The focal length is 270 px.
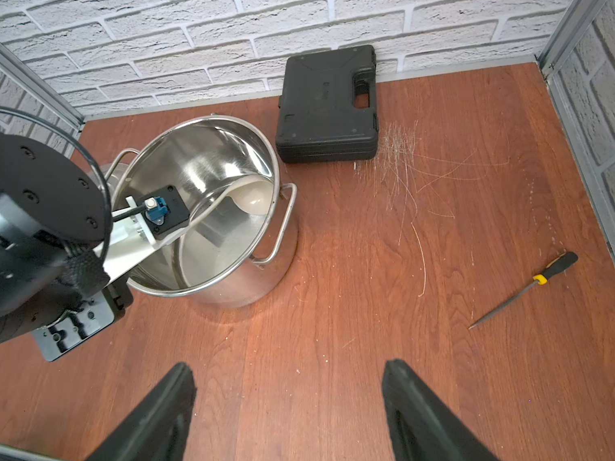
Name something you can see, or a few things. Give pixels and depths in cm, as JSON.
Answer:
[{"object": "dark-handled screwdriver", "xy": [525, 289], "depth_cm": 41.2}, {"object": "pot", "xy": [235, 287], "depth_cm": 36.6}]

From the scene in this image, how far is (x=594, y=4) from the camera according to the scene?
476mm

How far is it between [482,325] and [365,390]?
7.38 inches

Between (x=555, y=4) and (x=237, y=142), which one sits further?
(x=555, y=4)

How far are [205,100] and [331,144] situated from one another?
0.41 meters

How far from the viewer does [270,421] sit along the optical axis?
15.84 inches

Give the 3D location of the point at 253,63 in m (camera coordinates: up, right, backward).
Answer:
(0.352, -0.123, -0.602)

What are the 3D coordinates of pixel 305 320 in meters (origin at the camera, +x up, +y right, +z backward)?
(-0.135, -0.006, -0.446)

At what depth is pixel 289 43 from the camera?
0.56 metres

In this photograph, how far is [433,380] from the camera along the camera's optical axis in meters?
0.39

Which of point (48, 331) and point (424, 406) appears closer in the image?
point (424, 406)

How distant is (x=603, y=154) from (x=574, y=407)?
360mm

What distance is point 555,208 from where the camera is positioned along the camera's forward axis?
0.46 metres

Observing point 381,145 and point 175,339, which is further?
point 381,145

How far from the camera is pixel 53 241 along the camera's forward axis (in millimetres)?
131

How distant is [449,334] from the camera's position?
41.0 cm

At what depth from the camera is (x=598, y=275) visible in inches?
16.34

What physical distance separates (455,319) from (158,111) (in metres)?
0.81
